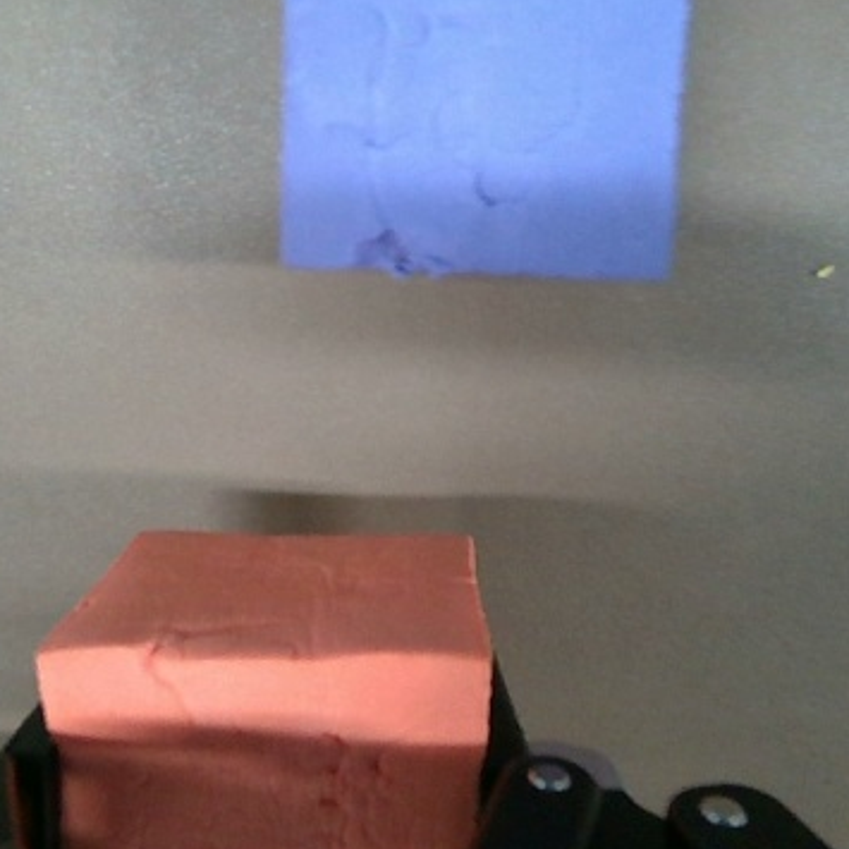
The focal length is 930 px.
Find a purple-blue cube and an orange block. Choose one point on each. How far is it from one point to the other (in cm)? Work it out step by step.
Purple-blue cube: pixel (489, 80), depth ≈ 14.2 cm
Orange block: pixel (266, 735), depth ≈ 12.1 cm
Offset in the image plane ≈ 9.8 cm
Depth offset = 14.2 − 12.1 = 2.1 cm
Distance = √(offset in the image plane² + depth offset²) = √(9.8² + 2.1²) = 10.0 cm
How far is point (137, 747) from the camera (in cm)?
12.2
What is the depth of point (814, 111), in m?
0.196
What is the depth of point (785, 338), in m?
0.205
